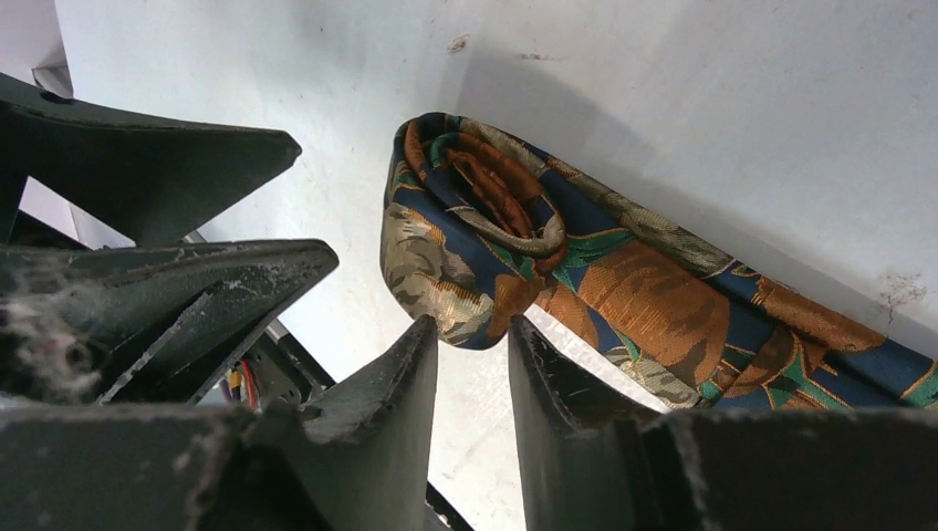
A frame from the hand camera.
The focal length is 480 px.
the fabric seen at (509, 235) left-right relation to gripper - right
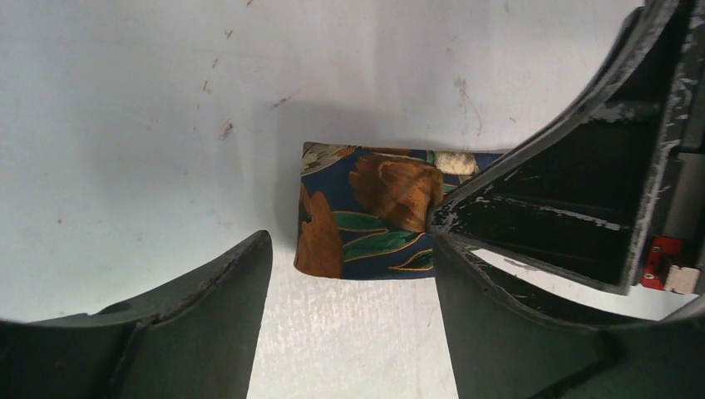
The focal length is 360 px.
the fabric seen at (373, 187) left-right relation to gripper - right
